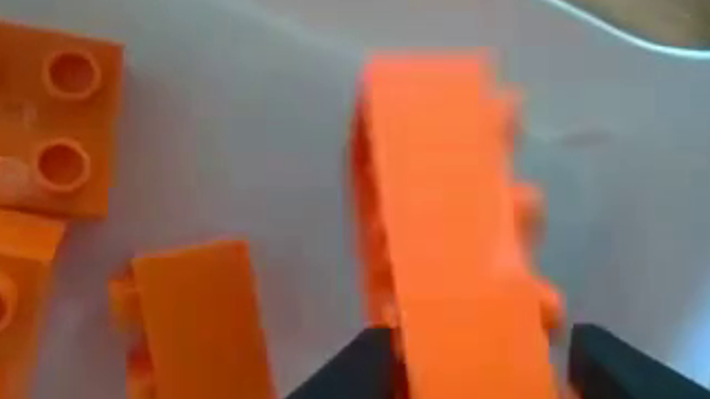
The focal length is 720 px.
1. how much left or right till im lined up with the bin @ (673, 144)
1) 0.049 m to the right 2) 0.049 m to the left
1
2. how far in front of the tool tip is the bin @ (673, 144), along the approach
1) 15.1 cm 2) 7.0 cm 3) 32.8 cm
2
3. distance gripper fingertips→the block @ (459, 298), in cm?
1.7 cm
